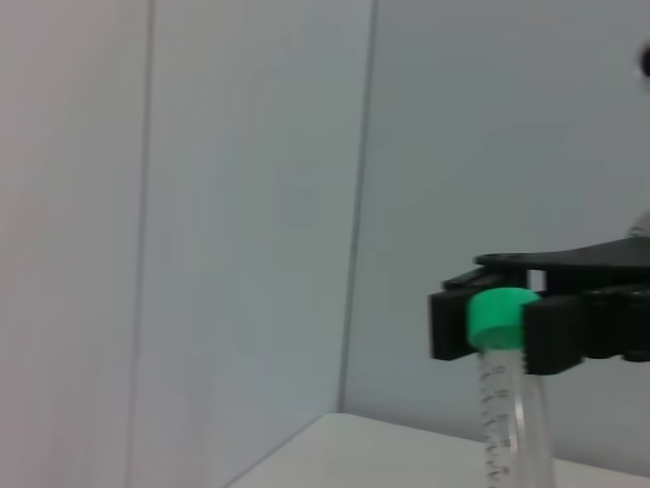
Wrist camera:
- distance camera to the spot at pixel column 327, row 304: 813 millimeters.
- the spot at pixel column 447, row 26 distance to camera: 796 millimeters.
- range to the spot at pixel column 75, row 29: 428 millimeters.
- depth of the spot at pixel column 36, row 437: 445 millimeters.
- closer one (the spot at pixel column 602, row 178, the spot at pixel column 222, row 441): The spot at pixel column 222, row 441.
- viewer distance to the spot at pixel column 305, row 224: 733 millimeters.
